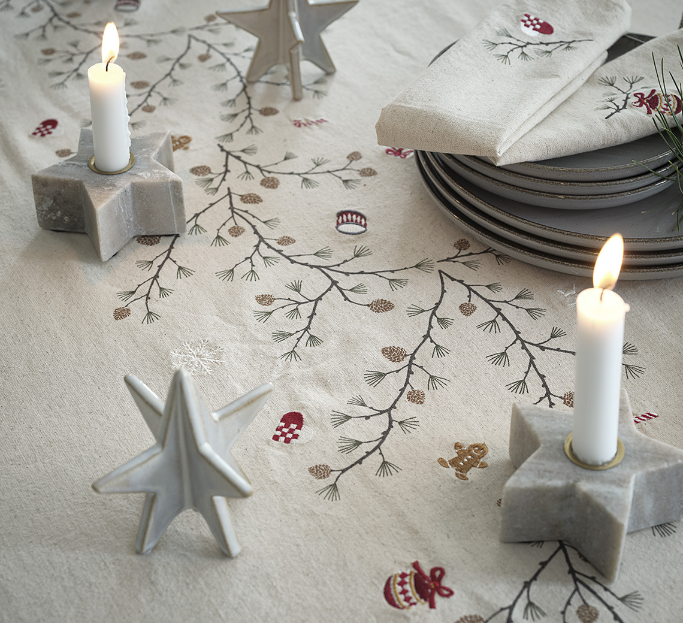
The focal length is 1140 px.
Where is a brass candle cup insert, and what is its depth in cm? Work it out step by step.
Position in the image: (588, 465)
Opposite edges: (564, 453), (623, 458)
Apparent size = √((623 - 564)² + (458 - 453)²) = 59 px
Physical size ≈ 2.7 cm
Distance = focal length × physical size / apparent size = 1140 × 2.7 / 59 = 52.2 cm
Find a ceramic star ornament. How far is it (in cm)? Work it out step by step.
Position in the image: (186, 460)
Opposite edges: (145, 553), (190, 375)
Apparent size = √((190 - 145)² + (553 - 375)²) = 184 px
Physical size ≈ 8.4 cm
Distance = focal length × physical size / apparent size = 1140 × 8.4 / 184 = 52.0 cm
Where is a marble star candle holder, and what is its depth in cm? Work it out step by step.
Position in the image: (113, 194)
Opposite edges: (35, 203), (181, 188)
Apparent size = √((181 - 35)² + (203 - 188)²) = 147 px
Physical size ≈ 9.3 cm
Distance = focal length × physical size / apparent size = 1140 × 9.3 / 147 = 72.1 cm
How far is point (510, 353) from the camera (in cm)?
64.6
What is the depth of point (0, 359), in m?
0.642
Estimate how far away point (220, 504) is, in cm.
52.9
